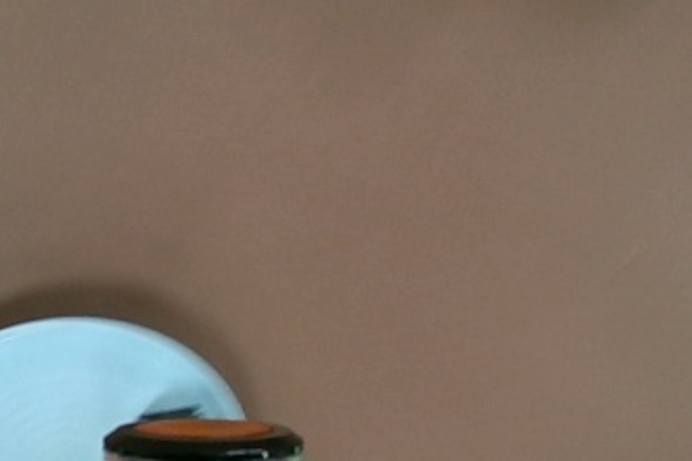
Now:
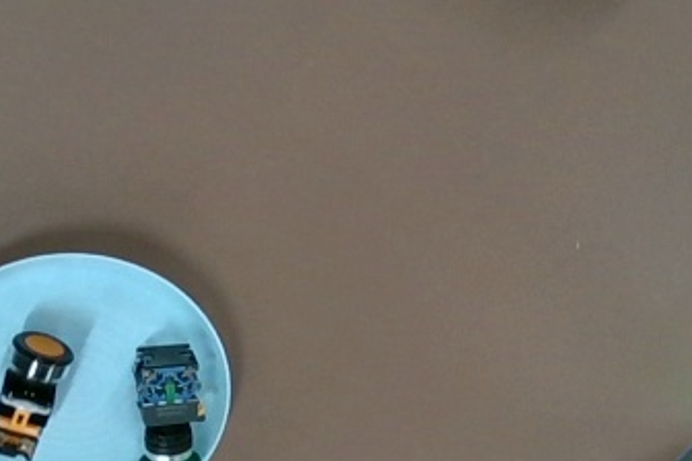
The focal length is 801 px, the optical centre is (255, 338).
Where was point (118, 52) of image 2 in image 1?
[88, 82]
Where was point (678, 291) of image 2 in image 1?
out of view
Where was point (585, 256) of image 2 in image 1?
[637, 267]
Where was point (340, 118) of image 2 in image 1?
[352, 137]
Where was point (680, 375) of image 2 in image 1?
out of view
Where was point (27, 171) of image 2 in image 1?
out of view
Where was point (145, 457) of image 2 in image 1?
out of view
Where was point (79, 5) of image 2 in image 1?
[37, 31]
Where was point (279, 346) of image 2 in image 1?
[299, 399]
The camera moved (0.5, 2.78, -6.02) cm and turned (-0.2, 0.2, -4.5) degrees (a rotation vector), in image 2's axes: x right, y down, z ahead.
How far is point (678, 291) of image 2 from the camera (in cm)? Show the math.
Match in image 1: out of view, so can't triangulate
Estimated depth: about 54.1 cm
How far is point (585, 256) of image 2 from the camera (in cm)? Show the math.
Match in image 1: (637, 267)
Lens distortion: small
With the camera's turn undone = (637, 267) rotated by (0.2, -0.2, 4.5) degrees = (638, 294)
Parallax in x = 638 - 585 = 53 px
Pixels from centre = 638 - 255 = 383 px
Depth = (focal length * move right - pixels from centre * move ahead) / parallax = (801 * 0.5 - 383 * (-6.02)) / 53 = (400.5 - (-2305.66)) / 53 = 2706.16 / 53 = 51.1 cm
